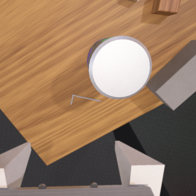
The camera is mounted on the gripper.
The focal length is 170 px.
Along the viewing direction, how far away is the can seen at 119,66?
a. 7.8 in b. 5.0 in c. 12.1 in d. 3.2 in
a
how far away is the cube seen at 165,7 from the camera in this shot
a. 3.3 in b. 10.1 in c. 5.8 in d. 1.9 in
b
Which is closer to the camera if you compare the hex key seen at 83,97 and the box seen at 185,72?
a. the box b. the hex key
a
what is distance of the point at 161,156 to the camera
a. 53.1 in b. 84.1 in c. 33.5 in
a
